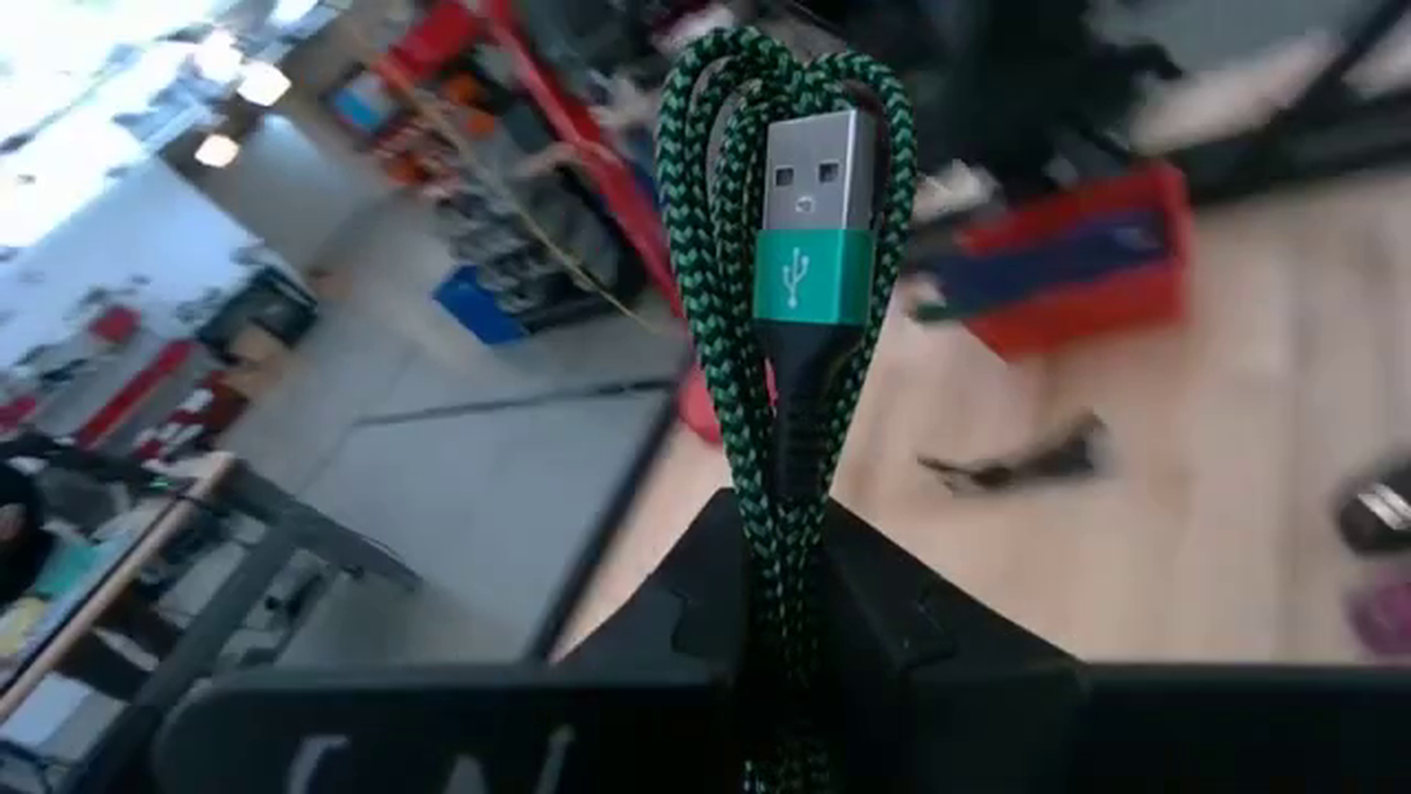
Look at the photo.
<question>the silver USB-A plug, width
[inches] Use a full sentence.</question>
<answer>To grasp the silver USB-A plug, the gripper must open about 0.5 in.</answer>
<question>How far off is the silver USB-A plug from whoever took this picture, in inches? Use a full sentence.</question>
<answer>Seen from the camera, the silver USB-A plug lies at a depth of 3.2 in.</answer>
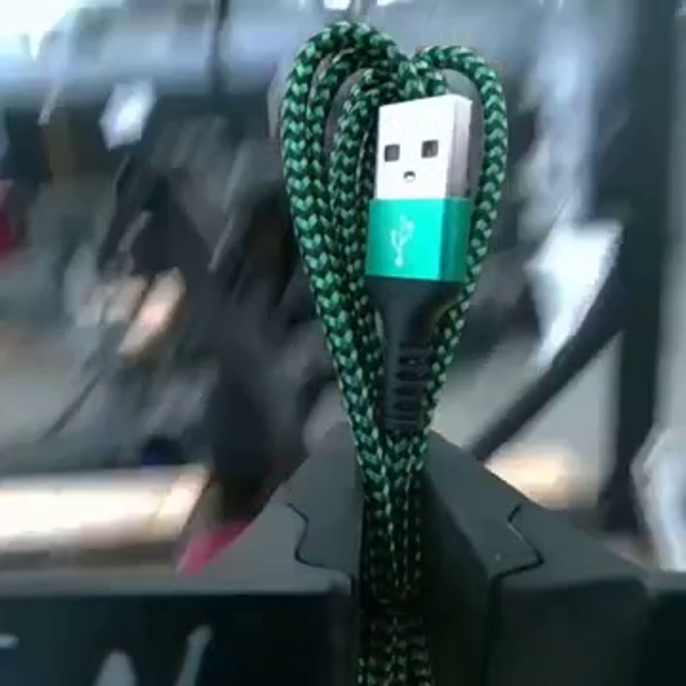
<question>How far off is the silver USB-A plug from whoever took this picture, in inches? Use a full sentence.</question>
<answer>Seen from the camera, the silver USB-A plug lies at a depth of 3.3 in.</answer>
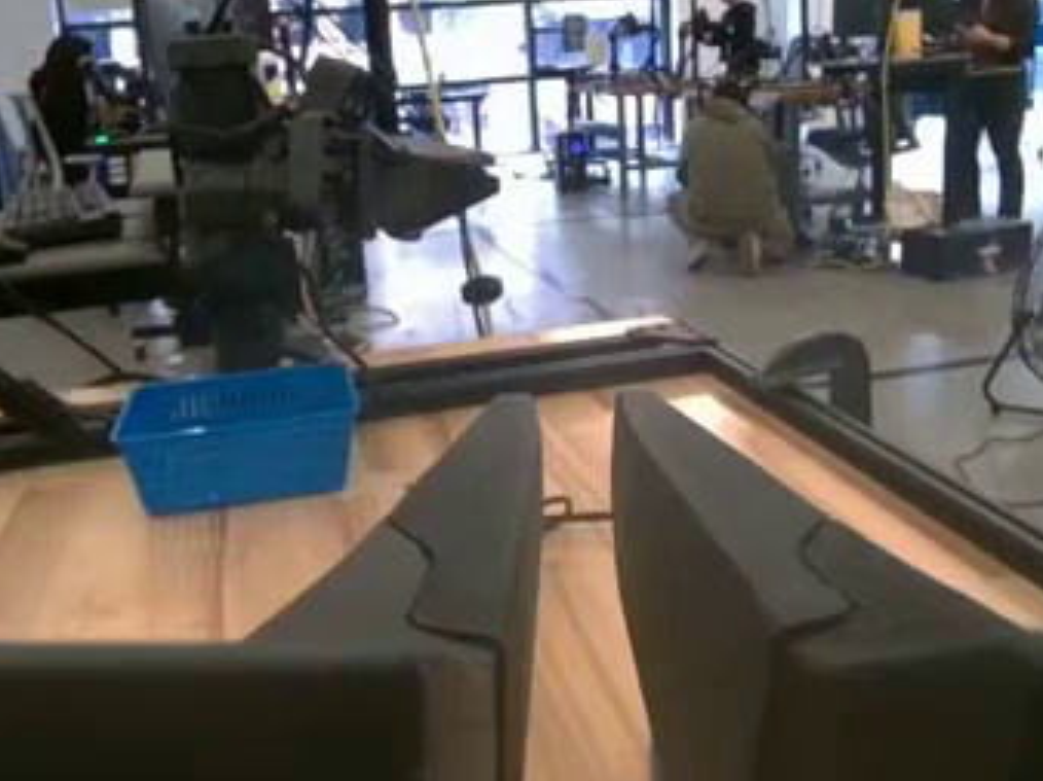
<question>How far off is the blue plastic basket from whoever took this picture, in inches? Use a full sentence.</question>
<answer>Seen from the camera, the blue plastic basket lies at a depth of 24.2 in.</answer>
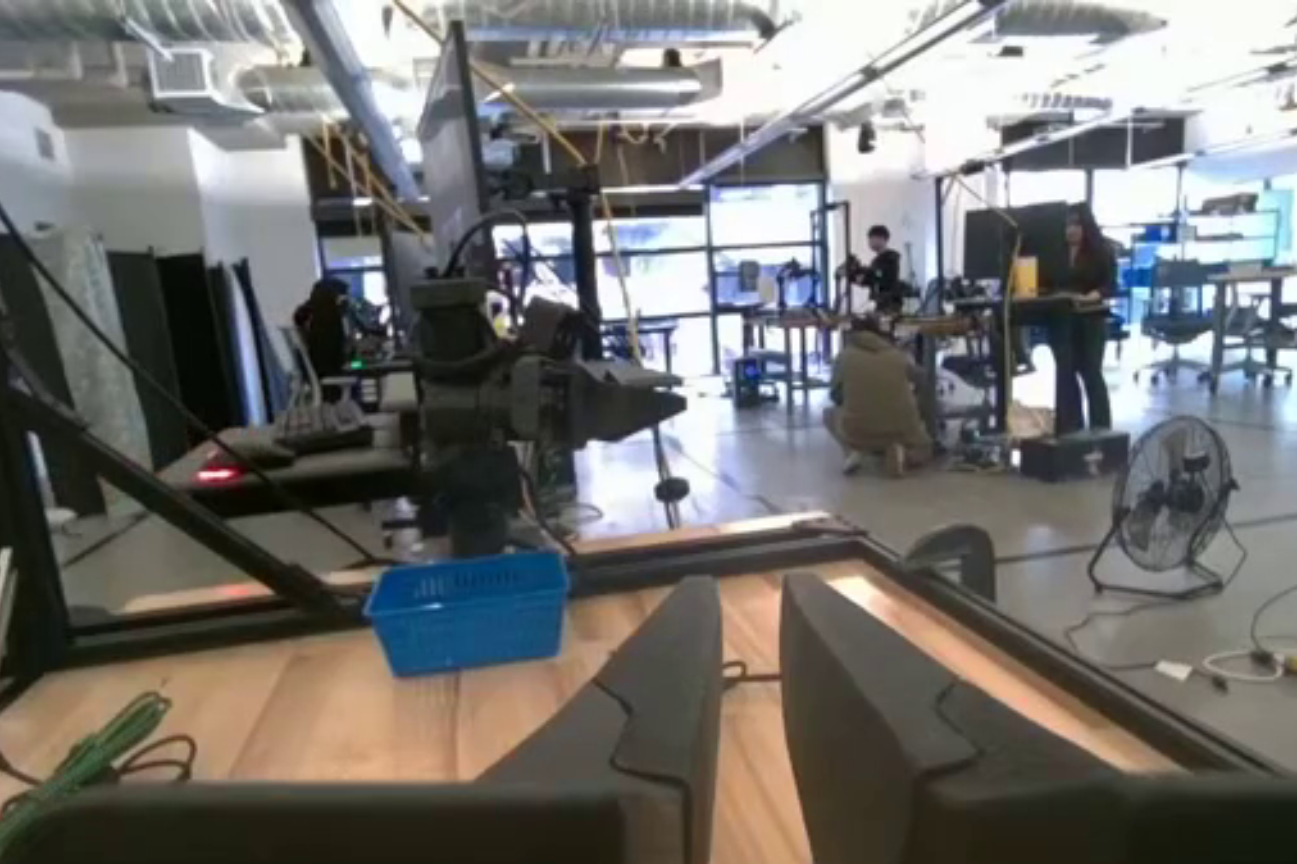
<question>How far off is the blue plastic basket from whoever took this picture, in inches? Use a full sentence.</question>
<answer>Seen from the camera, the blue plastic basket lies at a depth of 24.2 in.</answer>
